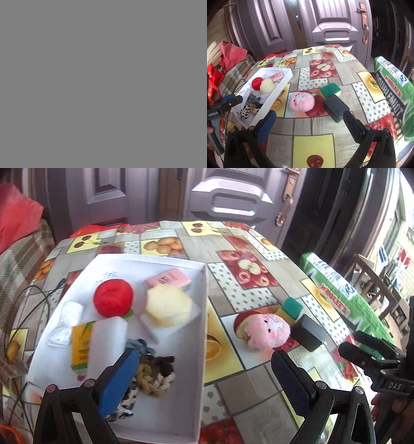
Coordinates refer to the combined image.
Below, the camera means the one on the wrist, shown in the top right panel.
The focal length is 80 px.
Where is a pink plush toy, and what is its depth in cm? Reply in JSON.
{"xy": [301, 102], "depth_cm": 21.1}
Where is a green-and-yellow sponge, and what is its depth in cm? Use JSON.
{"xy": [330, 89], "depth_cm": 23.5}
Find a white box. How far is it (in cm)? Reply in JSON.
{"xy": [271, 96], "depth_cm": 25.5}
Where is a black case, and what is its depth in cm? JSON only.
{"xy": [336, 107], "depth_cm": 18.4}
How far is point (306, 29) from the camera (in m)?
0.655
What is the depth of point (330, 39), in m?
0.730
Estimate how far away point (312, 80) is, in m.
0.323
